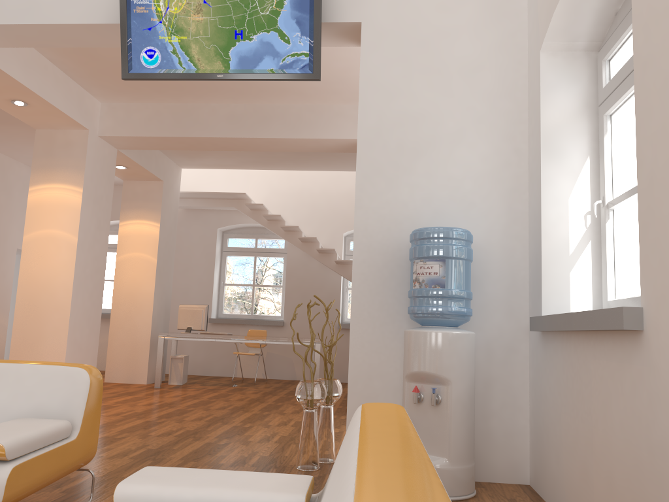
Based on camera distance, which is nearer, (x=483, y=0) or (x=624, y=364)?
(x=624, y=364)

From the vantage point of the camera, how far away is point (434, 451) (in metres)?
3.18

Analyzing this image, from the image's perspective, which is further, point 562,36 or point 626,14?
point 562,36

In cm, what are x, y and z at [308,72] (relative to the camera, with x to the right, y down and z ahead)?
(-17, -120, 391)

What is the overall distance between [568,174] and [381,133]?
121 cm

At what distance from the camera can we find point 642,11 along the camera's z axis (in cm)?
211

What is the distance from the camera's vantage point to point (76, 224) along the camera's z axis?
6363 millimetres

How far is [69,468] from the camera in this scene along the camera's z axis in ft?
8.32

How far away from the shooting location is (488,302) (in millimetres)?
3668

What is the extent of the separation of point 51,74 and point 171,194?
3406 mm

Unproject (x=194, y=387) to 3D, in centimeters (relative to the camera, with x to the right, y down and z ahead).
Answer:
(-198, 193, 820)

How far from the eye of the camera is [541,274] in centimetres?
336

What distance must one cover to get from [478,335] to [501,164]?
112 centimetres

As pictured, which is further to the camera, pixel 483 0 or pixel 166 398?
pixel 166 398

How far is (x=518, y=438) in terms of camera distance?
3.54 m

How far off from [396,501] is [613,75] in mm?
3354

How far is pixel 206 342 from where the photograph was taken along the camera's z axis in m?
10.3

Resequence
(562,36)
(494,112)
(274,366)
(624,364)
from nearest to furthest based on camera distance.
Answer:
1. (624,364)
2. (562,36)
3. (494,112)
4. (274,366)

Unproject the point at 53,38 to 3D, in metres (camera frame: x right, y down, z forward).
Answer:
(-2.15, -1.62, 4.42)

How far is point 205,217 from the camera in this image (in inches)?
416

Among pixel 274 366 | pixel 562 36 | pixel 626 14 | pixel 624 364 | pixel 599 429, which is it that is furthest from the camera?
pixel 274 366

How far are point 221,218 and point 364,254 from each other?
7.17m

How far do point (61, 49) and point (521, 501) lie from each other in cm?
538
